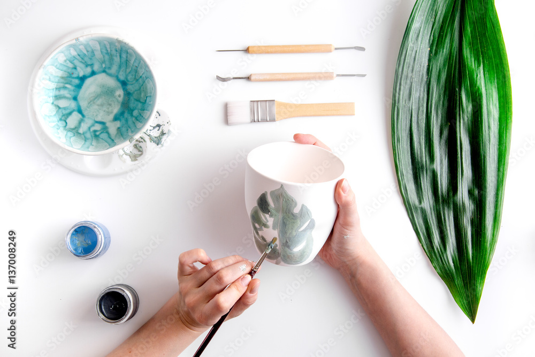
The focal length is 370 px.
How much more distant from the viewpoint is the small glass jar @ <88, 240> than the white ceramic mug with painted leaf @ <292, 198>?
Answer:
8.2 cm
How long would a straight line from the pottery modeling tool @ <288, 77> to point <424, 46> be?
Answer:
14.9 cm
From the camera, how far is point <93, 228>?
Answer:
38.2 cm
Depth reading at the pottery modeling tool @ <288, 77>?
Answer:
39.8 cm
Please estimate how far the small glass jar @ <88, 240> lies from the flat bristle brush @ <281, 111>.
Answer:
24.4 cm
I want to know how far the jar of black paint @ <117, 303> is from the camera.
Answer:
38.8 cm
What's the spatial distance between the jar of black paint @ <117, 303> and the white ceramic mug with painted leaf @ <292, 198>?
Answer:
22.5 cm
